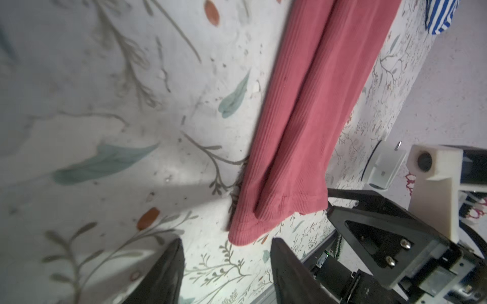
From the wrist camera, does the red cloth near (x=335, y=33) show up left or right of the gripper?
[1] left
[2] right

2

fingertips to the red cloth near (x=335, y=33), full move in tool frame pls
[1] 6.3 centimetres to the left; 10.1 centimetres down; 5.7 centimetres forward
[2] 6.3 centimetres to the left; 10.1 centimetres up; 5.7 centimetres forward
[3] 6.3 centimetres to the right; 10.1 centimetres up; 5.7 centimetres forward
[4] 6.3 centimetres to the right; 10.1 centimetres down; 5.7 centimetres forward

3

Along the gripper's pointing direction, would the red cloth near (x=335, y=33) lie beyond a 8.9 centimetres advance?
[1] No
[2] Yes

1

